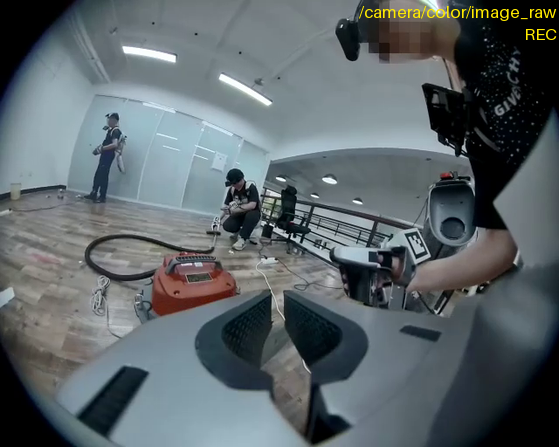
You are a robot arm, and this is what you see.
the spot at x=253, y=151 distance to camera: 12 feet
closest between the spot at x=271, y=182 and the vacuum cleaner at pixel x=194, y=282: the vacuum cleaner at pixel x=194, y=282
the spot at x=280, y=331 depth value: 2 feet
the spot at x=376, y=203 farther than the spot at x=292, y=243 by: 10 feet
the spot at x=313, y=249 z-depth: 9 feet
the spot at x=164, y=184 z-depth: 8 feet
